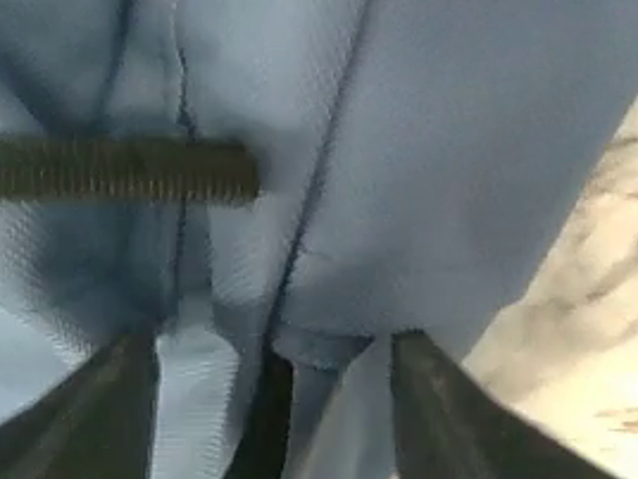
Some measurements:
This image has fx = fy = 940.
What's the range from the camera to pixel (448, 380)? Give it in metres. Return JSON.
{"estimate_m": 0.116}
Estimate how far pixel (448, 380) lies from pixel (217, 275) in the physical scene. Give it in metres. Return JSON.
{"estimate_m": 0.057}
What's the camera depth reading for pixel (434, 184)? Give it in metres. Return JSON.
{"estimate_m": 0.159}
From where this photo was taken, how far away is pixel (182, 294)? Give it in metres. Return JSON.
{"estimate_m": 0.167}
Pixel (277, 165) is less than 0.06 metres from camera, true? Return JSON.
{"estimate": false}
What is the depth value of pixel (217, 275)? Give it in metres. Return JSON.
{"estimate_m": 0.161}
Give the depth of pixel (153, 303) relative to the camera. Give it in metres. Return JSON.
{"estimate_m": 0.169}
